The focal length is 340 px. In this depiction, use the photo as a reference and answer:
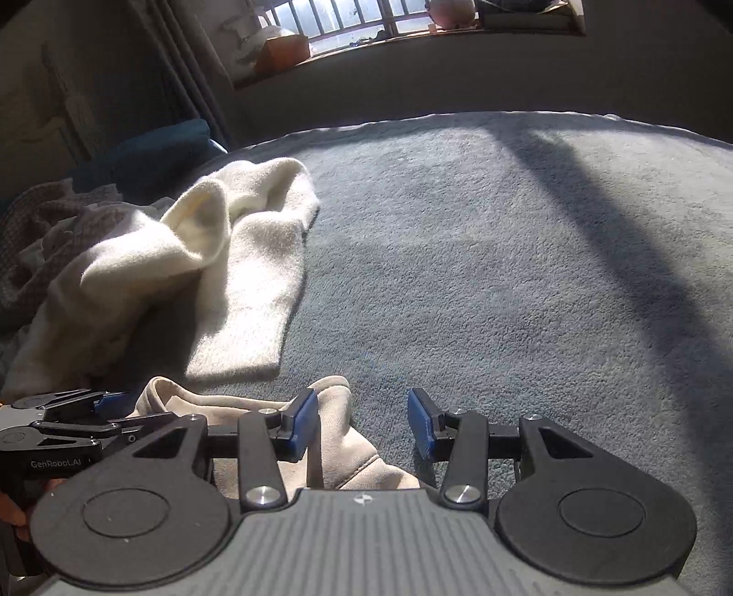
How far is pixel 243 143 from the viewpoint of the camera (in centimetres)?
127.5

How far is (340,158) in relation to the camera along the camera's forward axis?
47.7cm

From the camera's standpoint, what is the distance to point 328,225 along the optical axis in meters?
0.342

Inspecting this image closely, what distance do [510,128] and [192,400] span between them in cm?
51.3

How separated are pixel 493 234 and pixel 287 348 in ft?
0.603

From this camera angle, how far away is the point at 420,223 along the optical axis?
300 mm

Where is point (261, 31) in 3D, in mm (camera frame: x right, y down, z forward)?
(-546, -1510, 1293)

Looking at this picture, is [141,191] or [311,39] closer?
[141,191]

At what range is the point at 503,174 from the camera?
1.062 feet

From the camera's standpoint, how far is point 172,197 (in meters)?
0.588

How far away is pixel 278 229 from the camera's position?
309 millimetres

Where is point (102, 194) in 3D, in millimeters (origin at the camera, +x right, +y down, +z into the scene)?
(-503, -233, 486)

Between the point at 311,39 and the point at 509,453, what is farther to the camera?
the point at 311,39

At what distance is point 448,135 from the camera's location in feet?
1.442

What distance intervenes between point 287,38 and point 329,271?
4.758ft

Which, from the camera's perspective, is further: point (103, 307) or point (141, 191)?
point (141, 191)

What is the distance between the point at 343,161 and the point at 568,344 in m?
0.404
